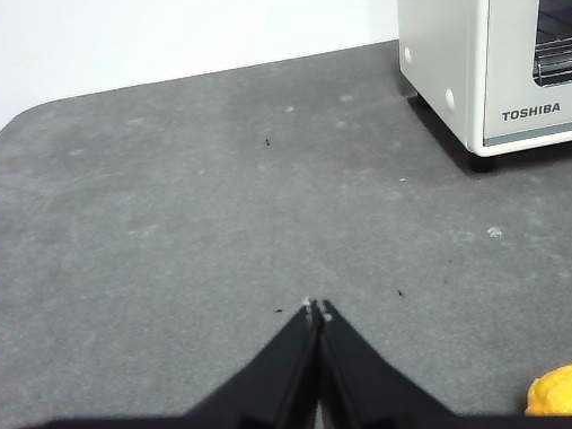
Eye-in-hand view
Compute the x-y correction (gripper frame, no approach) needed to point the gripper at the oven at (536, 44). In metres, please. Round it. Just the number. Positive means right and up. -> +0.14, +0.06
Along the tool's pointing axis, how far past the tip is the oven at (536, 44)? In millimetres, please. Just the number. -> 246
